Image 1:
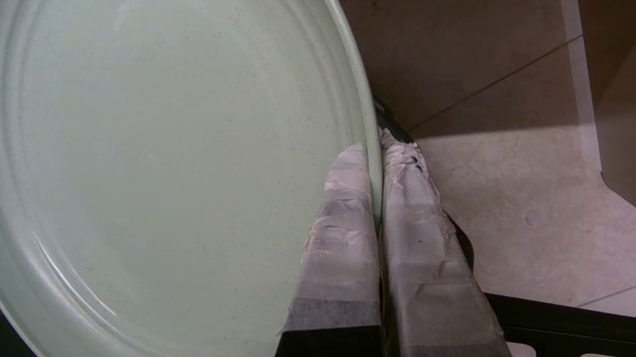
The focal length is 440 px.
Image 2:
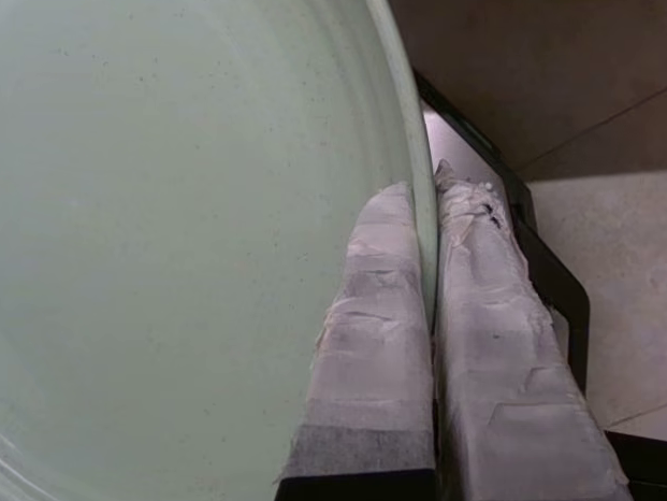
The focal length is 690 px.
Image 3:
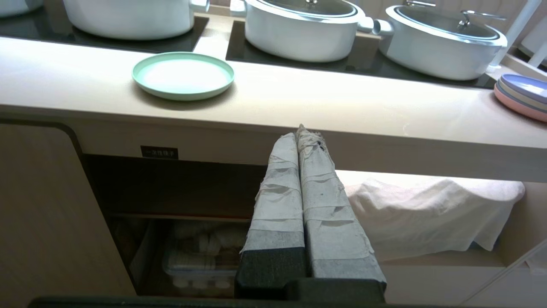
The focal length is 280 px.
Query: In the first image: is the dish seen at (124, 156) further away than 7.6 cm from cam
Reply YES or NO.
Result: YES
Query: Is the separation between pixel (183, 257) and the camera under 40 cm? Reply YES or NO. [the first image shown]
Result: YES
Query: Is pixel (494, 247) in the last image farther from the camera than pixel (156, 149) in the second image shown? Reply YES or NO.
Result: YES
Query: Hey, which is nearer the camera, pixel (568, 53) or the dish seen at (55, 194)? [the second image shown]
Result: dish seen at (55, 194)
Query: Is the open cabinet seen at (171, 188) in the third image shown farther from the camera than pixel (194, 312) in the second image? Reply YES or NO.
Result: YES
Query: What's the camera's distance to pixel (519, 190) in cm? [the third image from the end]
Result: 61
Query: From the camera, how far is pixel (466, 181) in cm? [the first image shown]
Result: 64
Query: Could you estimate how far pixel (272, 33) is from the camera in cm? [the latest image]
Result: 70
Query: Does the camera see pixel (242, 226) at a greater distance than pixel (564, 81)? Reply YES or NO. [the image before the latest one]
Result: NO
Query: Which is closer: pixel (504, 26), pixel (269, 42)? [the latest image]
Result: pixel (269, 42)
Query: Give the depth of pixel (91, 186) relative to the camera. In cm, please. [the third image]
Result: 56
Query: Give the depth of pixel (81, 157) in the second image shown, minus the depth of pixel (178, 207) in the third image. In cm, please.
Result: -64
